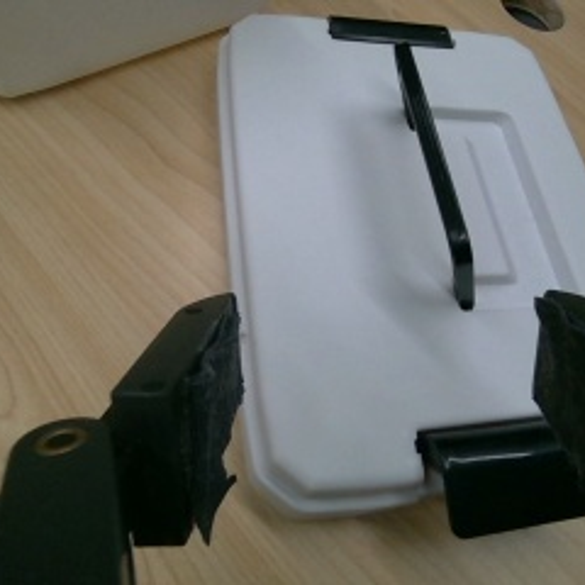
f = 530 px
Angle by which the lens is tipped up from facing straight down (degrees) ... 28°
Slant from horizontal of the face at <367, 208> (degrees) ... 1°
